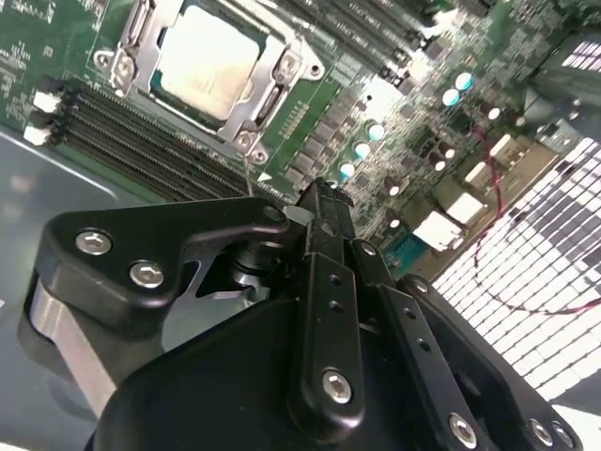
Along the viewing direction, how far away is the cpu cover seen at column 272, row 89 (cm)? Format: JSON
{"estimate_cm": 19.1}
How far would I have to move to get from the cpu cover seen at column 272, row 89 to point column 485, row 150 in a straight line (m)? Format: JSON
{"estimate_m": 0.119}
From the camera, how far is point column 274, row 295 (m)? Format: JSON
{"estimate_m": 0.108}
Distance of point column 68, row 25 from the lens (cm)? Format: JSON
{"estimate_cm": 18.2}
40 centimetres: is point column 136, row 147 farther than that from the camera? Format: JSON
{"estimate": false}
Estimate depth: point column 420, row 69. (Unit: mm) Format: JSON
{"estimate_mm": 174}
